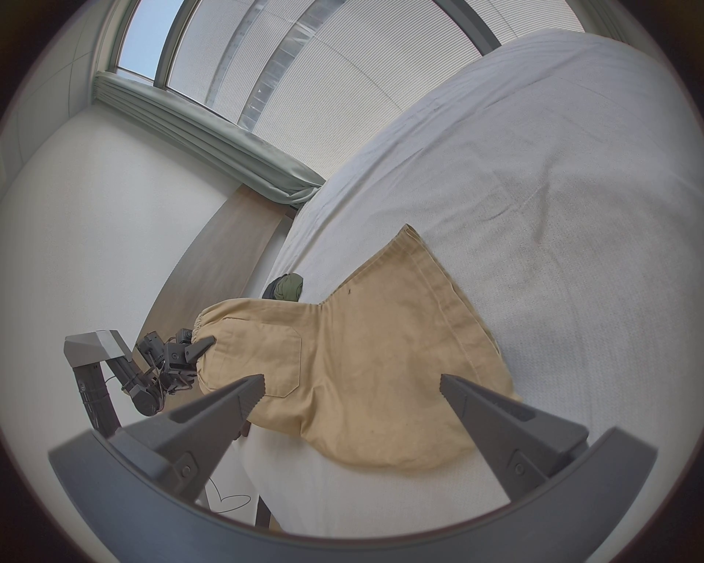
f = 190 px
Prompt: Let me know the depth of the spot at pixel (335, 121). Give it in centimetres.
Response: 94.2

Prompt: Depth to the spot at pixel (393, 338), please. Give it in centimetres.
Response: 21.3

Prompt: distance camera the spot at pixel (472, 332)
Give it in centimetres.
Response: 14.6

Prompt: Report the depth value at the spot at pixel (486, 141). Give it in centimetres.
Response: 22.3

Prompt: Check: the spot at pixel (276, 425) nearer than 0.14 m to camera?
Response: no

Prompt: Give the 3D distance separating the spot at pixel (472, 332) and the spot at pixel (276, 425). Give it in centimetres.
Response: 26.5

